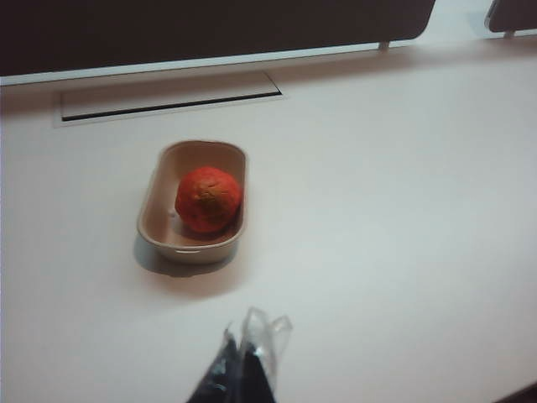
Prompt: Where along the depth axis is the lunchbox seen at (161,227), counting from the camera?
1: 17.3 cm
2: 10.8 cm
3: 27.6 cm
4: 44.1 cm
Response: 4

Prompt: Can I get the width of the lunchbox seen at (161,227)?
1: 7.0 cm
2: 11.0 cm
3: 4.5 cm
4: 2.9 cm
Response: 2

